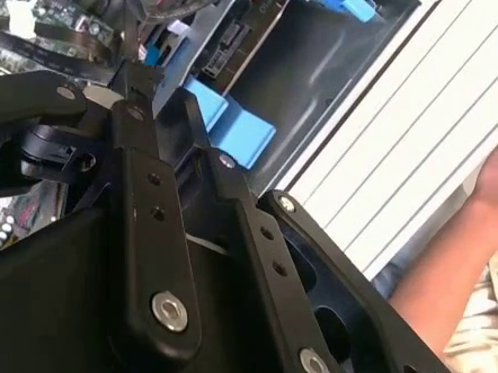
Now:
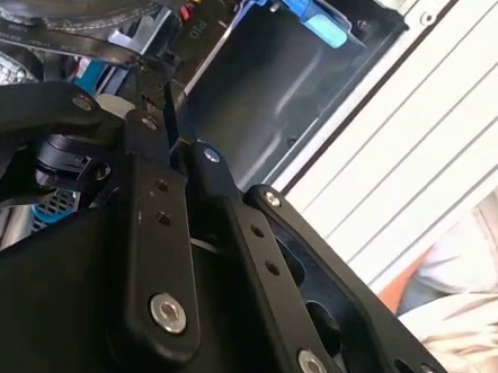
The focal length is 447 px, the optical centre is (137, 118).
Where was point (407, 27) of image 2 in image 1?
[420, 3]
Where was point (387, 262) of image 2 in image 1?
[384, 245]
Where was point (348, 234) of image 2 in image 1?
[350, 219]
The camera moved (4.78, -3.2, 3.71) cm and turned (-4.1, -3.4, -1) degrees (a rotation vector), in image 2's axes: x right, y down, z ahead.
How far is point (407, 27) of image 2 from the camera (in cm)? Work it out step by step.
Match in image 1: (420, 3)
Lens distortion: small
Corrected for the turn = (420, 3) rotated by (4.1, 3.4, 1) degrees = (468, -32)
Disparity in x = 468 - 407 = 61 px
Pixels from centre = 468 - 137 = 331 px
Depth = (focal length * move right - pixels from centre * move ahead) / disparity = (447 * 4.78 - 331 * 3.71) / 61 = (2136.66 - 1228.01) / 61 = 908.65 / 61 = 14.9 cm
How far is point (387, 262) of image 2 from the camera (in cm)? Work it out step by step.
Match in image 1: (384, 245)
Lens distortion: small
Corrected for the turn = (384, 245) rotated by (4.1, 3.4, 1) degrees = (413, 219)
Disparity in y = 219 - 262 = -43 px
Pixels from centre = 219 - 118 = 101 px
Depth = (focal length * move down - pixels from centre * move ahead) / disparity = (447 * (-3.2) - 101 * 3.71) / (-43) = (-1430.4 - 374.71) / (-43) = -1805.11 / (-43) = 42.0 cm
